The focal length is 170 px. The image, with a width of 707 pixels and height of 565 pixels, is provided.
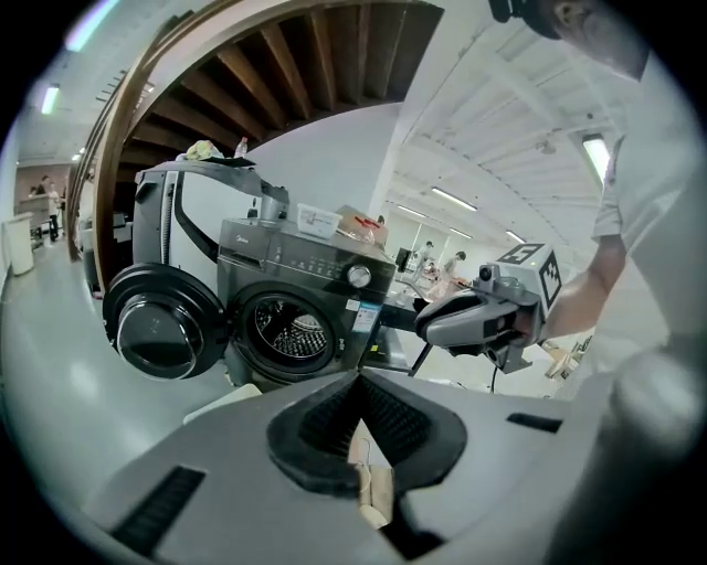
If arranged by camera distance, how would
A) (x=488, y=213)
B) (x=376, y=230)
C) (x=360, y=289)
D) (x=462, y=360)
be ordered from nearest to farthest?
(x=360, y=289), (x=376, y=230), (x=462, y=360), (x=488, y=213)

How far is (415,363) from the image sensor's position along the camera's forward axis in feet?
3.962

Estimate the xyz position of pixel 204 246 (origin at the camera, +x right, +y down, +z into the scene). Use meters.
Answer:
(-0.685, -0.175, 0.594)

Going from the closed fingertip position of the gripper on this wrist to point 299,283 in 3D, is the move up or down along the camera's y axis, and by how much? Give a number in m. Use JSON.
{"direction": "up", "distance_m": 0.059}

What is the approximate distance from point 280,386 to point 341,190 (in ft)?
6.084

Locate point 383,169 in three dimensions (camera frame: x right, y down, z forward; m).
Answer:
(0.332, -1.380, 1.737)

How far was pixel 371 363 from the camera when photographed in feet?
3.790

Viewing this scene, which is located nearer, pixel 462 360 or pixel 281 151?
pixel 281 151

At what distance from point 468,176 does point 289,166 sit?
299.6 cm

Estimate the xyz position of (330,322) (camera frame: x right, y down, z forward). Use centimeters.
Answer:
(-8.5, 12.9, 55.5)

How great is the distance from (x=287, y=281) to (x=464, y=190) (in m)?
4.130

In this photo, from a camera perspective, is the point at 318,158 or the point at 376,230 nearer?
the point at 376,230

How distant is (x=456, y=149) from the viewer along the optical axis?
1912 mm

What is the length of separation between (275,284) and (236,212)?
499 millimetres

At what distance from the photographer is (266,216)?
120.7cm

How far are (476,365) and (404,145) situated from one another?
11.703 ft

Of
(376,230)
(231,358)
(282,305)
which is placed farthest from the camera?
(376,230)

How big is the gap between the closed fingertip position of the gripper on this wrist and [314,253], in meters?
0.412

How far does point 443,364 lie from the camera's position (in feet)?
6.387

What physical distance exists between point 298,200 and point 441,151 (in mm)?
2354

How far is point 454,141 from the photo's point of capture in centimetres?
176.0

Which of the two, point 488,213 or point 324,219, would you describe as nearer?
point 324,219

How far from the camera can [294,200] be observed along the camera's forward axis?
1.673 meters

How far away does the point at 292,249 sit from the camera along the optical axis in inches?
18.45

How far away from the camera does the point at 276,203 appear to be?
1279 mm

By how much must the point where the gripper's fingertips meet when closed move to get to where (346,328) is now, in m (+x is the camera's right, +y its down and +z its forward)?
(-0.041, 0.096, 0.452)

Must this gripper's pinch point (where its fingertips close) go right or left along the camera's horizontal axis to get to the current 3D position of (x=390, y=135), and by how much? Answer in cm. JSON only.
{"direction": "right", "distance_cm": 39.1}
